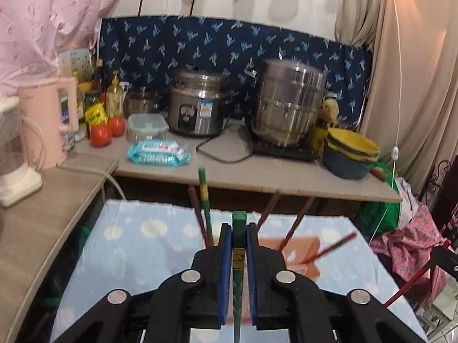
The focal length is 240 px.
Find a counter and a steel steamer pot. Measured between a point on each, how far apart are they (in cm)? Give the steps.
Counter: pixel (258, 175), depth ≈ 78.6 cm
Steel steamer pot: pixel (287, 107), depth ≈ 84.8 cm
Gap in the image plane ≈ 27.2 cm
Depth gap = 84.8 - 78.6 = 6.2 cm
Total distance = √(gap in the image plane² + depth gap²) = √(27.2² + 6.2²) = 27.9 cm
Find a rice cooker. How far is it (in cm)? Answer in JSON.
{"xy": [197, 109], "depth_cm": 90.2}
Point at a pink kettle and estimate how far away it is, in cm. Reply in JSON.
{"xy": [50, 120], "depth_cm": 49.6}
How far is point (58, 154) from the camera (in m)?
0.552
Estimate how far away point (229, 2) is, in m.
1.050
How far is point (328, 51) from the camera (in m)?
1.097
